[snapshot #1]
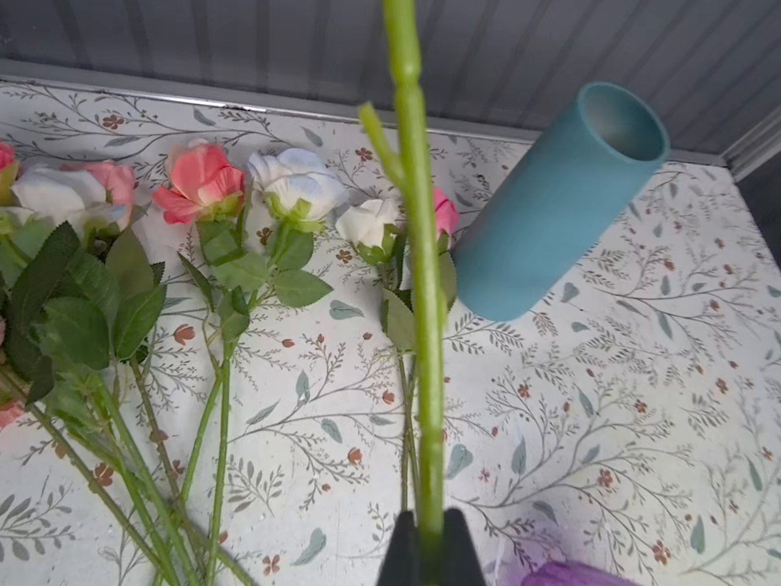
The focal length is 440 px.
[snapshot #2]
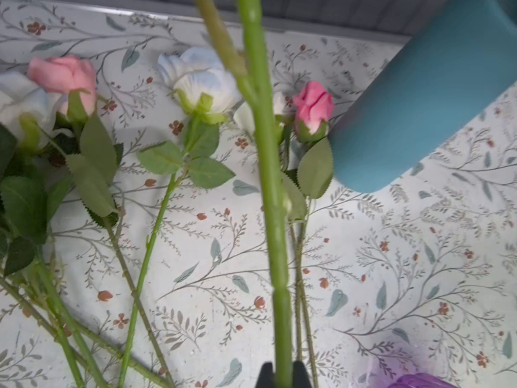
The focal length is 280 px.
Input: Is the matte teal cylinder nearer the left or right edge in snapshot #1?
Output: right
